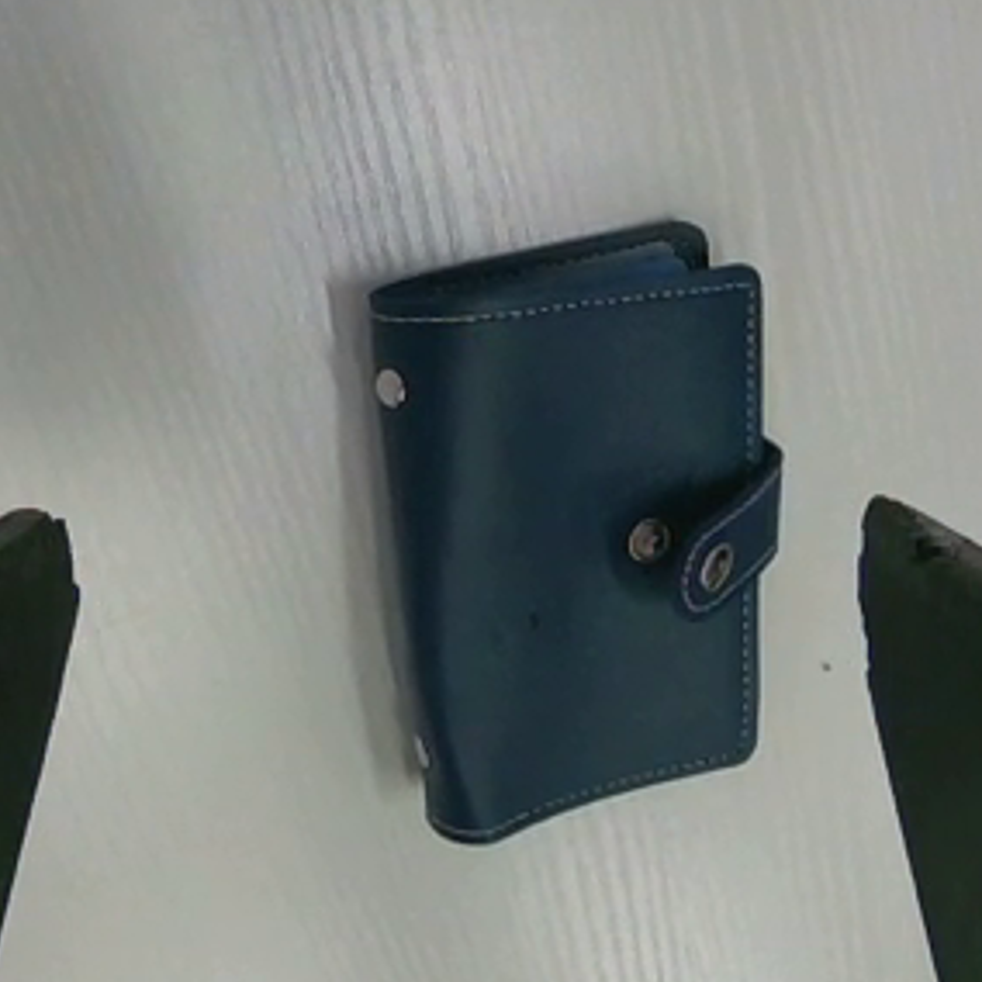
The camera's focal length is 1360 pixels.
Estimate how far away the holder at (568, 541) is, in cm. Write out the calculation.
Real size ≈ 10.8 cm
Edges: (556, 246), (622, 792)
Size in pixels = √((622 − 556)² + (792 − 246)²) = 550 px
Distance = focal length × real size ÷ size in pixels = 1360 × 10.8 ÷ 550 = 26.7 cm
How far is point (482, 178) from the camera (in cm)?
24.4
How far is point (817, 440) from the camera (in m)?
0.290
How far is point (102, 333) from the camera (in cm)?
22.3
